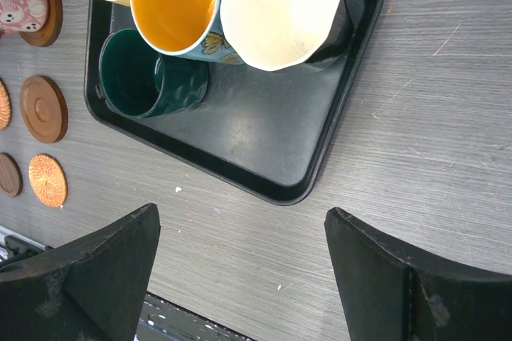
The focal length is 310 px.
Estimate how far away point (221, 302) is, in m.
0.437
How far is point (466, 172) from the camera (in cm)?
27.1
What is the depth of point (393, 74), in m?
0.278
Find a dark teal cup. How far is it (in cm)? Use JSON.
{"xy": [144, 90], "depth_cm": 36.9}
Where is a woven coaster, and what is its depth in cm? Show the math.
Pixel: (47, 177)
Opposite edges: (35, 155), (60, 205)
Size in pixels = √((60 − 35)² + (205 − 155)²) = 56 px
Physical size ≈ 9.9 cm
Distance = focal length × physical size / size in pixels = 310 × 9.9 / 56 = 54.8 cm
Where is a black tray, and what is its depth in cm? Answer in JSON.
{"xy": [254, 135], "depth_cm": 35.3}
